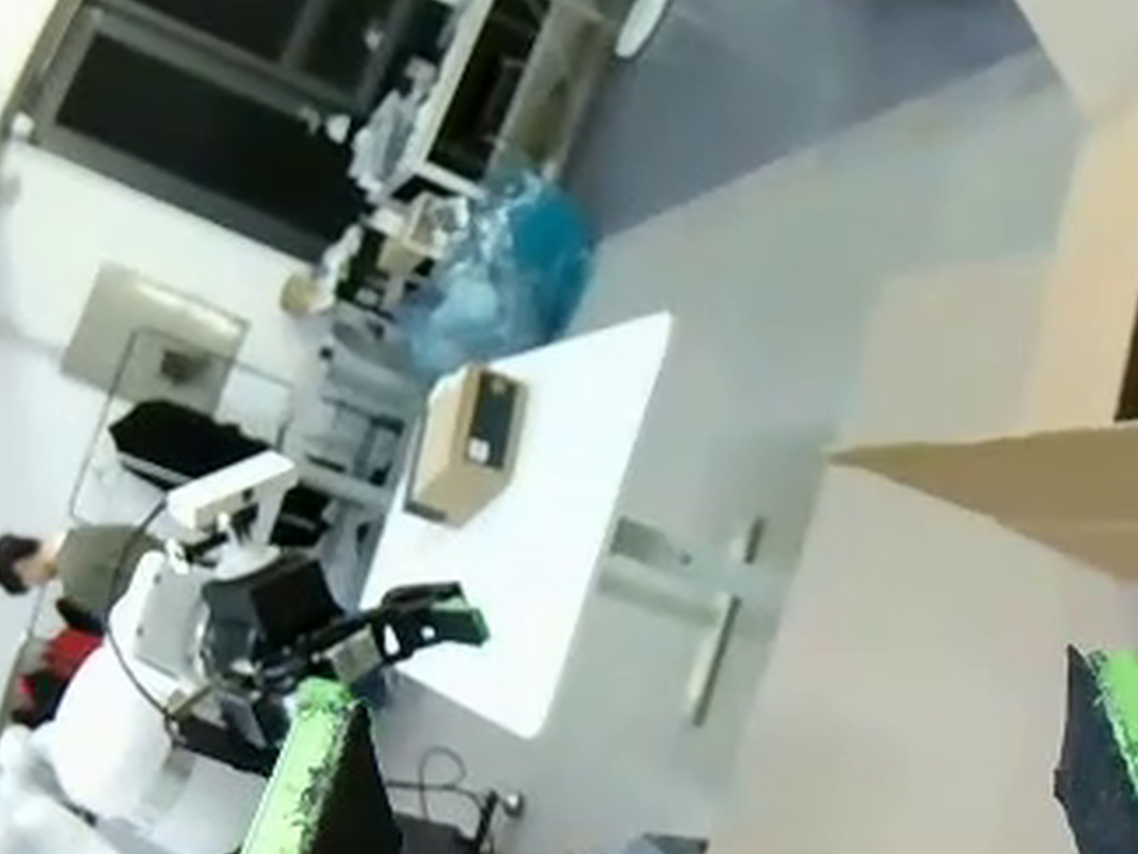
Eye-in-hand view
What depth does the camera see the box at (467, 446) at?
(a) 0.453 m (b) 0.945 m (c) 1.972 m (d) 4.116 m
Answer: (c)
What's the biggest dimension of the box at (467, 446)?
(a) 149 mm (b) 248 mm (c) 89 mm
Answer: (b)
